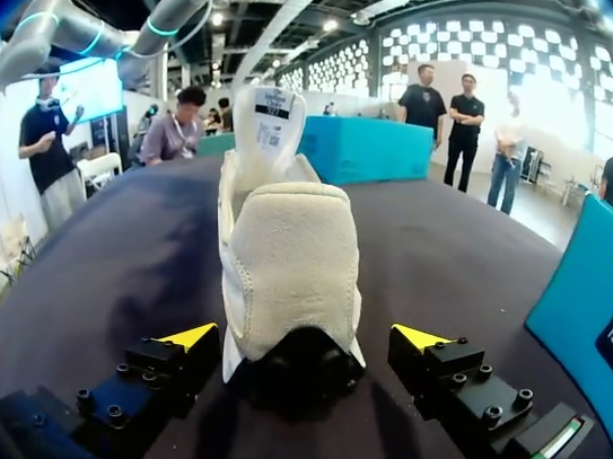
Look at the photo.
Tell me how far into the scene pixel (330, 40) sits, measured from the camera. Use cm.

about 518 cm

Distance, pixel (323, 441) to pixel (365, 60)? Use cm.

about 671 cm

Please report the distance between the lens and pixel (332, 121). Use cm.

about 43 cm

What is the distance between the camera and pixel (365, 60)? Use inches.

about 191 in

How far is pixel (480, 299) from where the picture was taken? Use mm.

about 186 mm

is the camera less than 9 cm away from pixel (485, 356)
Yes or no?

no

